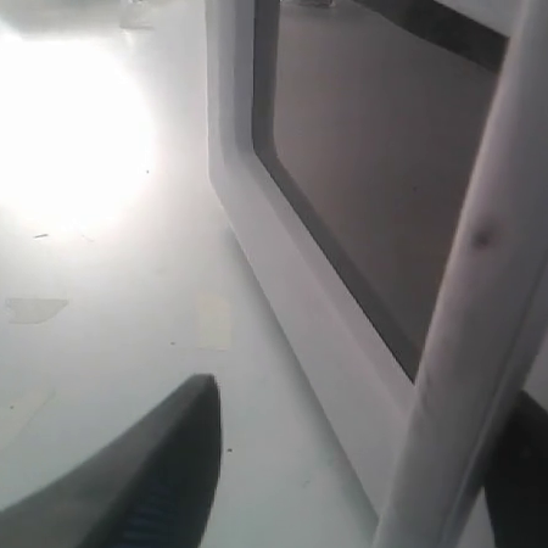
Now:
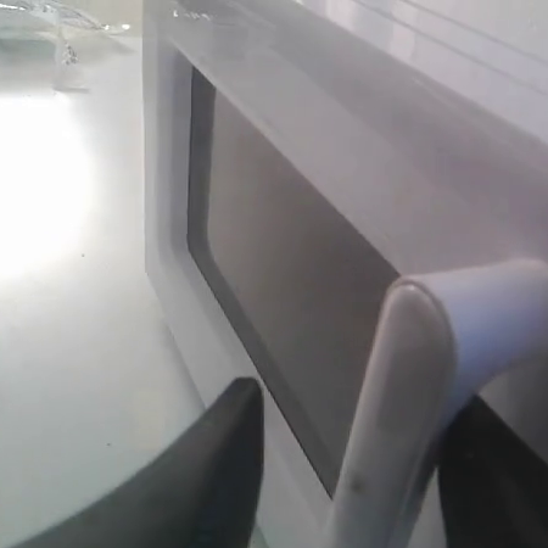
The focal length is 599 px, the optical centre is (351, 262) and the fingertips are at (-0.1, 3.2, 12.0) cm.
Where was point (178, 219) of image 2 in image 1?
[242, 114]
